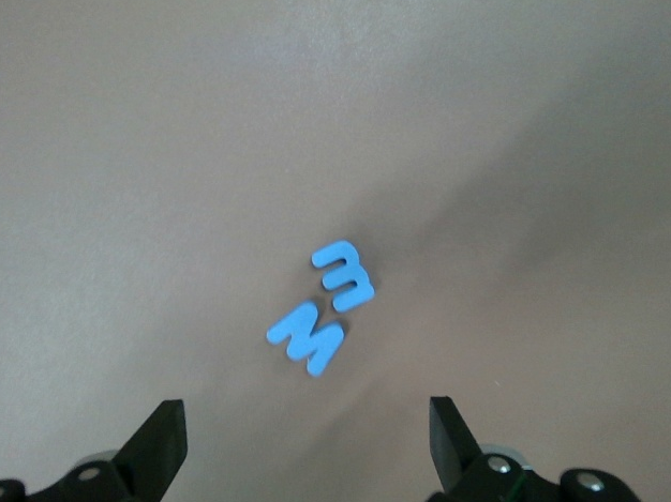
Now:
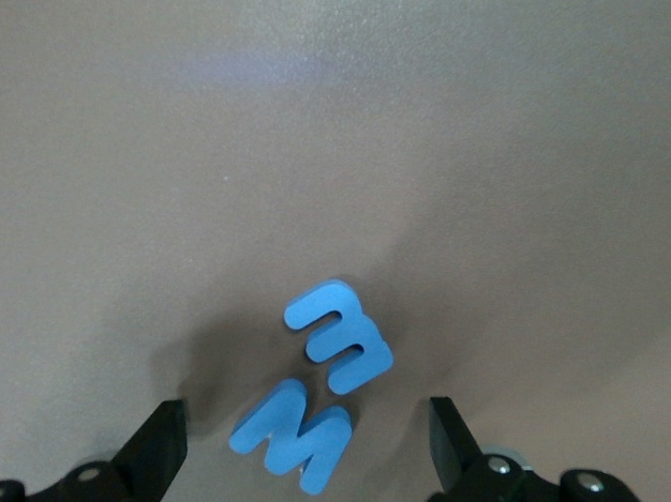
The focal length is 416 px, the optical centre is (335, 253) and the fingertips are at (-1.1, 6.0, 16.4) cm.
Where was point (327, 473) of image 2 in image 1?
[325, 362]
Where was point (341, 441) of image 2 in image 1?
[336, 342]
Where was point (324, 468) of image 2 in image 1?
[323, 359]
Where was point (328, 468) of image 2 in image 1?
[326, 359]
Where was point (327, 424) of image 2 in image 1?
[328, 331]
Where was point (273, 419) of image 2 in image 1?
[295, 324]
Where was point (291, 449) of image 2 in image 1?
[304, 344]
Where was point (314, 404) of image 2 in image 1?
[323, 316]
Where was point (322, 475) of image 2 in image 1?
[322, 363]
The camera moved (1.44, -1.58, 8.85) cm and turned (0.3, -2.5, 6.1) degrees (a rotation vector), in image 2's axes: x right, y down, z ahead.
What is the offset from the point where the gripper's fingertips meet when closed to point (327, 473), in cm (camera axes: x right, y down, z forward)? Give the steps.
In image 1: (325, 362)
Lens distortion: small
Corrected for the turn = (325, 362) rotated by (-0.3, 2.5, -6.1) degrees = (355, 364)
Shift in y = 364 - 473 = -109 px
Pixels from centre = 364 - 253 = 111 px
Depth = (focal length × move down - pixels from centre × move ahead) / shift = (416 × (-1.58) - 111 × 8.85) / (-109) = (-657.28 - 982.35) / (-109) = -1639.63 / (-109) = 15.0 cm
Right of the camera = (x - centre x) × depth / focal length = (327 - 335) × 15.0 / 416 = -0.3 cm
Down from the camera = (y - centre y) × depth / focal length = (473 - 253) × 15.0 / 416 = 7.9 cm
Offset = (right, down, depth) - fingertips = (-0.3, 7.9, 15.0) - (-1.1, 6.0, 16.4) = (0.8, 1.9, -1.4) cm
Between the fingers? no
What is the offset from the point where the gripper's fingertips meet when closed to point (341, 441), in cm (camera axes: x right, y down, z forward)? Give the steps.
In image 1: (336, 342)
Lens distortion: small
Corrected for the turn = (336, 342) rotated by (-0.3, 2.5, -6.1) degrees = (364, 343)
Shift in y = 343 - 441 = -98 px
Pixels from centre = 343 - 253 = 90 px
Depth = (focal length × move down - pixels from centre × move ahead) / shift = (416 × (-1.58) - 90 × 8.85) / (-98) = (-657.28 - 796.5) / (-98) = -1453.78 / (-98) = 14.8 cm
Right of the camera = (x - centre x) × depth / focal length = (341 - 335) × 14.8 / 416 = 0.2 cm
Down from the camera = (y - centre y) × depth / focal length = (441 - 253) × 14.8 / 416 = 6.7 cm
Offset = (right, down, depth) - fingertips = (0.2, 6.7, 14.8) - (-1.1, 6.0, 16.4) = (1.3, 0.7, -1.6) cm
Between the fingers? yes
